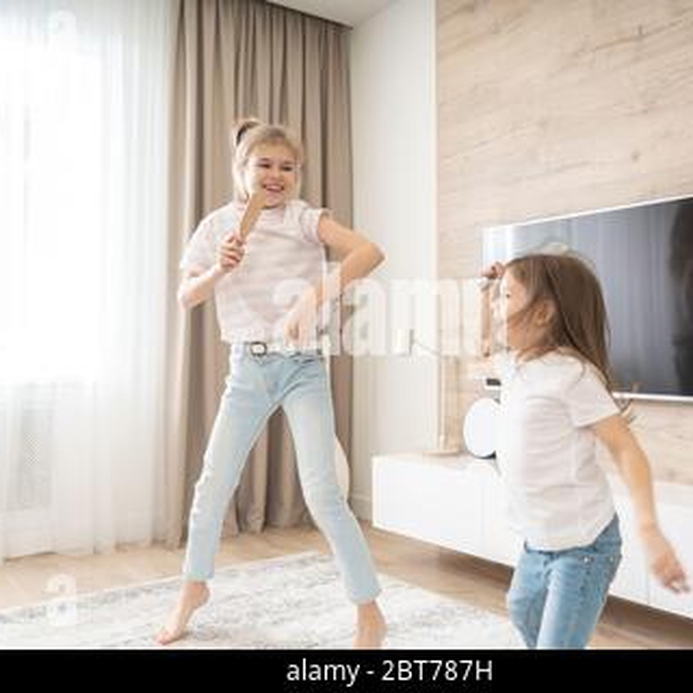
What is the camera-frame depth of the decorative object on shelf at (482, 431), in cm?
307.0
